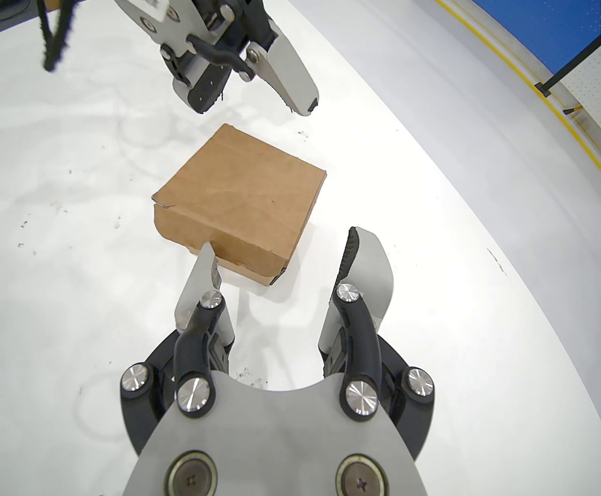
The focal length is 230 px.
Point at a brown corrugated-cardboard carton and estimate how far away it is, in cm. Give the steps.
Position in the image: (242, 195)
Edge pixels: (177, 172), (301, 232)
Size in pixels = sqrt((301 - 177)^2 + (232 - 172)^2) = 138 px
Real size ≈ 8.0 cm
Distance = focal length * real size / size in pixels = 230 * 8.0 / 138 = 13.3 cm
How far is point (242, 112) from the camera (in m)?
0.27
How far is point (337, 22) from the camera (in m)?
1.39
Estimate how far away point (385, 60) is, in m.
1.33
